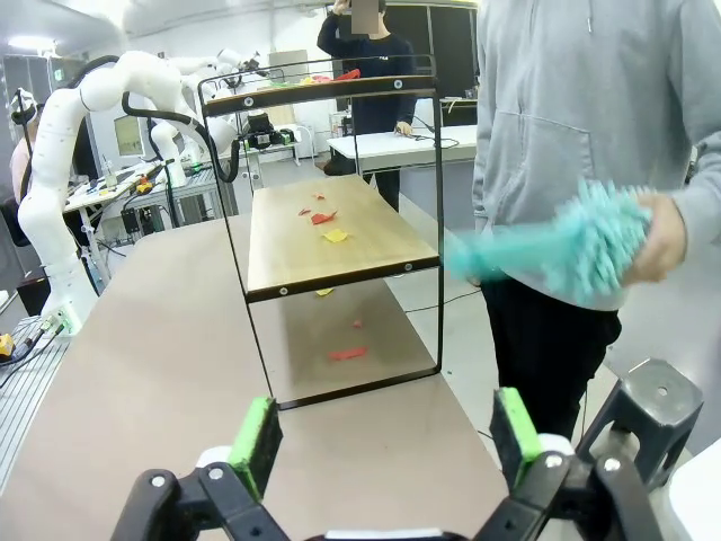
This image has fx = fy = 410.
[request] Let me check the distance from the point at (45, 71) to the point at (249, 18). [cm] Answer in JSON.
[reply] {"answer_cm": 234.1}
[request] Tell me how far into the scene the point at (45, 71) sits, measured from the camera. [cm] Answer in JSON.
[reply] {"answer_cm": 303.2}
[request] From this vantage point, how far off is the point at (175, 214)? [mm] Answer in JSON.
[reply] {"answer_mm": 2224}
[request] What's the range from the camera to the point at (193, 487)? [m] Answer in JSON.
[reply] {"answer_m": 0.096}
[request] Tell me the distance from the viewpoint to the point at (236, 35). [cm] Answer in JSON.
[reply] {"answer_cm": 393.6}
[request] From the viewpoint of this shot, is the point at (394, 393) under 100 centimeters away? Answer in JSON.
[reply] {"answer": true}
